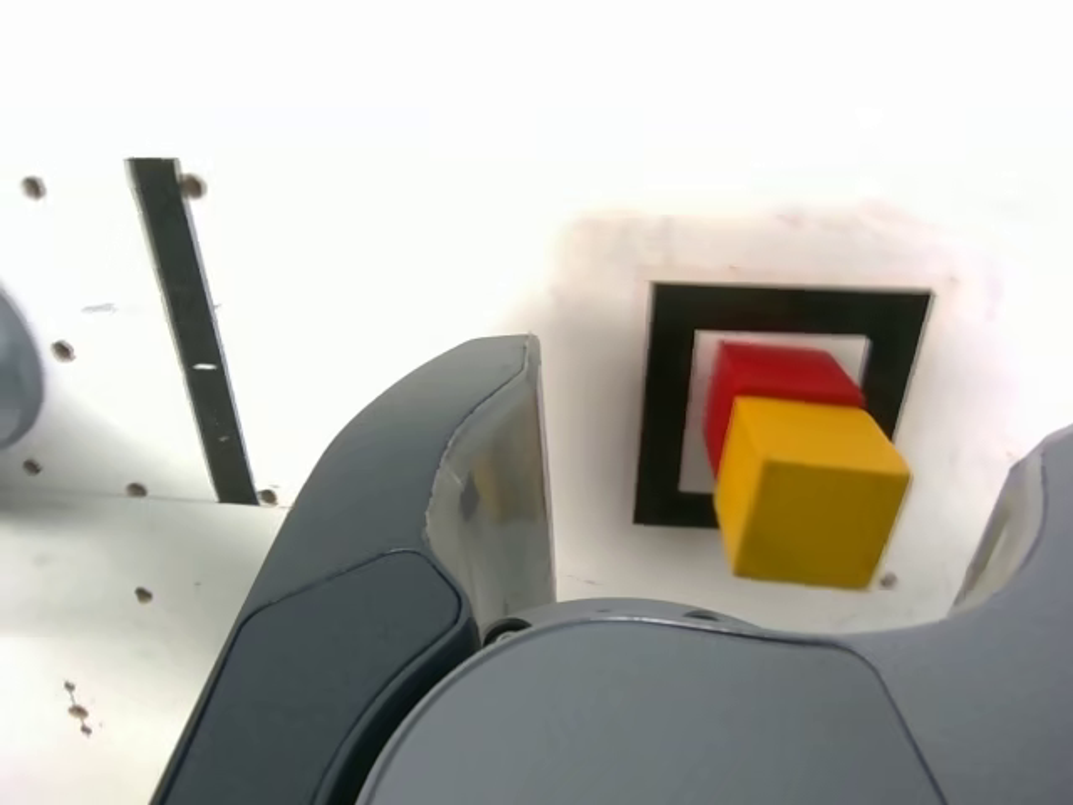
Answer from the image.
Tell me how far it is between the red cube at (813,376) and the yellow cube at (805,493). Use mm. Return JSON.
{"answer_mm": 55}
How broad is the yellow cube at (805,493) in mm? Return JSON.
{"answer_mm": 53}
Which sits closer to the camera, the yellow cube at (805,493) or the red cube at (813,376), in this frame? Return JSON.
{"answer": "yellow cube"}
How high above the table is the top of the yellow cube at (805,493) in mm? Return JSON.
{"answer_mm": 79}
